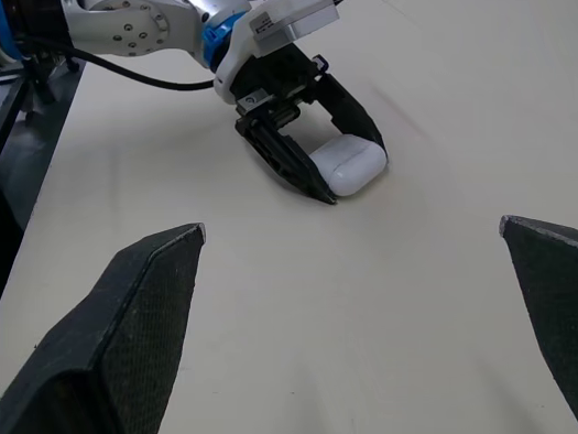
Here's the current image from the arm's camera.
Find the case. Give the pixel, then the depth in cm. (351, 162), 30.8 centimetres
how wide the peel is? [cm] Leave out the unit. Peel not visible
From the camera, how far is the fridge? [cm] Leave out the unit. Fridge not visible
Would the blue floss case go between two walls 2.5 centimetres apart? Not in the image
